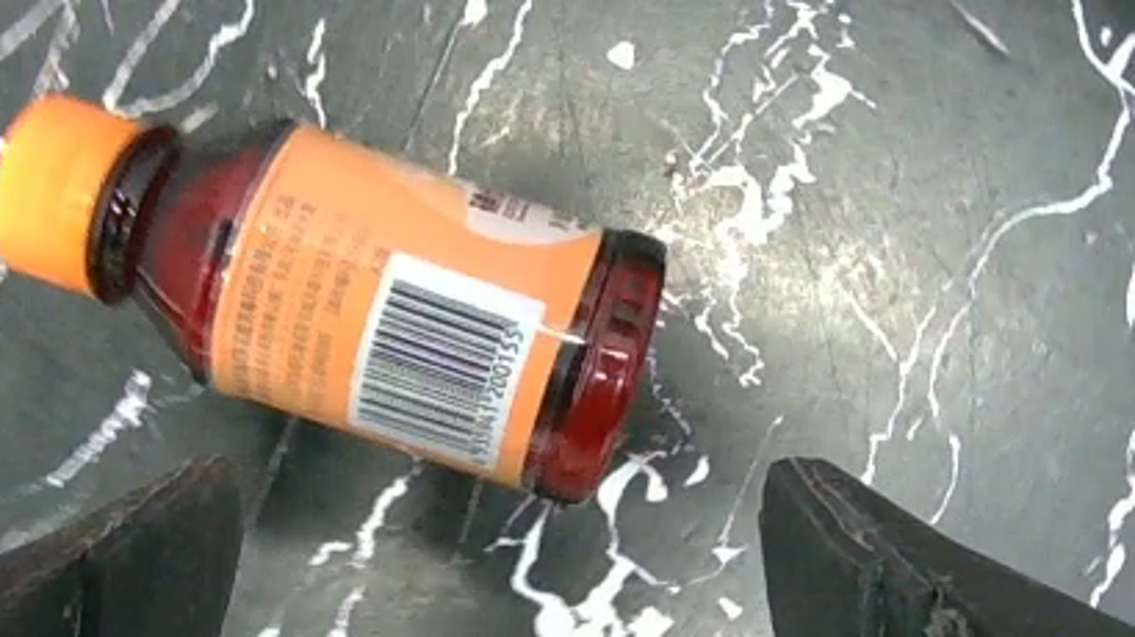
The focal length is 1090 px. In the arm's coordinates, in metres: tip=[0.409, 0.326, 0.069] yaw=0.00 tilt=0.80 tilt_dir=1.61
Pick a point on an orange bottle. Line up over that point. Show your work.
Orange bottle: pixel (436, 317)
Spot straight below the gripper: (502, 466)
Offset right in the picture: about -0.009 m
Offset up in the picture: about 0.021 m
Picture right, in the arm's axes = (cos(yaw), sin(yaw)) = (cos(0.00), sin(0.00)) = (1.000, 0.000)
Picture up, in the arm's axes = (-sin(yaw), cos(yaw)) = (0.000, 1.000)
Move = offset right * picture right + offset up * picture up = -0.009 * (1.000, 0.000) + 0.021 * (0.000, 1.000) = (-0.009, 0.021) m
New position = tip + move = (0.409, 0.326) + (-0.009, 0.021) = (0.400, 0.347) m
Distance to move = sqrt((-0.009)^2 + 0.021^2) = 0.023 m
Already lined up (within 0.02 m)? 0.023 >= 0.02, so no
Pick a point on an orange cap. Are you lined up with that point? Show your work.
Orange cap: pixel (67, 142)
Spot straight below the gripper: (502, 466)
Offset right in the picture: about -0.063 m
Offset up in the picture: about 0.046 m
Picture right, in the arm's axes = (cos(yaw), sin(yaw)) = (cos(0.00), sin(0.00)) = (1.000, 0.000)
Picture up, in the arm's axes = (-sin(yaw), cos(yaw)) = (0.000, 1.000)
Move = offset right * picture right + offset up * picture up = -0.063 * (1.000, 0.000) + 0.046 * (0.000, 1.000) = (-0.063, 0.046) m
New position = tip + move = (0.409, 0.326) + (-0.063, 0.046) = (0.346, 0.372) m
Distance to move = sqrt((-0.063)^2 + 0.046^2) = 0.078 m
Lined up (within 0.02 m)? 0.078 >= 0.02, so no
